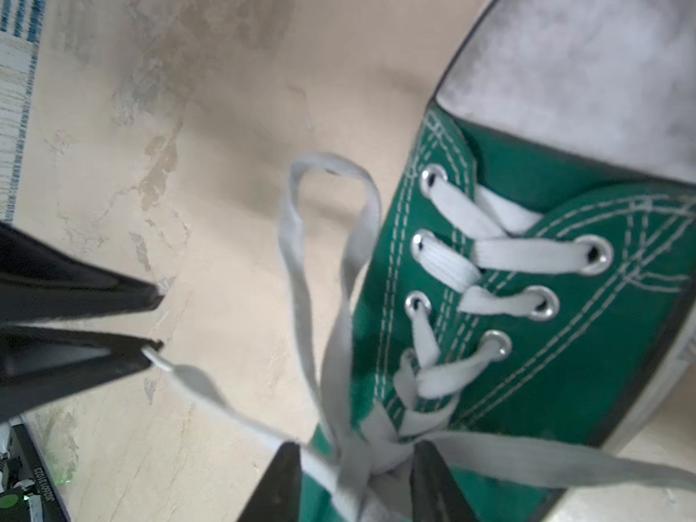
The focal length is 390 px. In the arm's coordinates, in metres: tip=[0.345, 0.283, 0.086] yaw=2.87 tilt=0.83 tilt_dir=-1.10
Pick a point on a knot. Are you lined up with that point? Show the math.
Knot: pixel (348, 498)
Spot straight below the gripper: (366, 460)
Gap right in the picture ≈ -0.002 m
Gap up in the picture ≈ -0.007 m
Picture right, in the arm's axes = (cos(yaw), sin(yaw)) = (cos(2.87), sin(2.87)) = (-0.963, 0.268)
Picture up, in the arm's axes = (-sin(yaw), cos(yaw)) = (-0.268, -0.963)
Move = gap right × picture right + gap up × picture up = -0.002 × (-0.963, 0.268) + (-0.007) × (-0.268, -0.963) = (0.004, 0.006) m
Target = tip + move = (0.345, 0.283) + (0.004, 0.006) = (0.349, 0.289) m
Distance to move = √(0.004² + 0.006²) = 0.007 m
Lined up (within 0.02 m)? 0.007 < 0.02, so yes
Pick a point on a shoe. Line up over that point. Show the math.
Shoe: pixel (557, 248)
Spot straight below the gripper: (366, 460)
Gap right in the picture ≈ 0.043 m
Gap up in the picture ≈ 0.049 m
Picture right, in the arm's axes = (cos(yaw), sin(yaw)) = (cos(2.87), sin(2.87)) = (-0.963, 0.268)
Picture up, in the arm's axes = (-sin(yaw), cos(yaw)) = (-0.268, -0.963)
Move = gap right × picture right + gap up × picture up = 0.043 × (-0.963, 0.268) + 0.049 × (-0.268, -0.963) = (-0.055, -0.036) m
Target = tip + move = (0.345, 0.283) + (-0.055, -0.036) = (0.290, 0.247) m
Distance to move = √((-0.055)² + (-0.036)²) = 0.066 m
Already lined up (within 0.02 m)? 0.066 ≥ 0.02, so no
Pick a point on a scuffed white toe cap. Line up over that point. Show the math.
Scuffed white toe cap: pixel (592, 67)
Spot straight below the gripper: (366, 460)
Gap right in the picture ≈ 0.053 m
Gap up in the picture ≈ 0.088 m
Picture right, in the arm's axes = (cos(yaw), sin(yaw)) = (cos(2.87), sin(2.87)) = (-0.963, 0.268)
Picture up, in the arm's axes = (-sin(yaw), cos(yaw)) = (-0.268, -0.963)
Move = gap right × picture right + gap up × picture up = 0.053 × (-0.963, 0.268) + 0.088 × (-0.268, -0.963) = (-0.075, -0.071) m
Target = tip + move = (0.345, 0.283) + (-0.075, -0.071) = (0.270, 0.212) m
Distance to move = √((-0.075)² + (-0.071)²) = 0.103 m
Already lined up (within 0.02 m)? 0.103 ≥ 0.02, so no
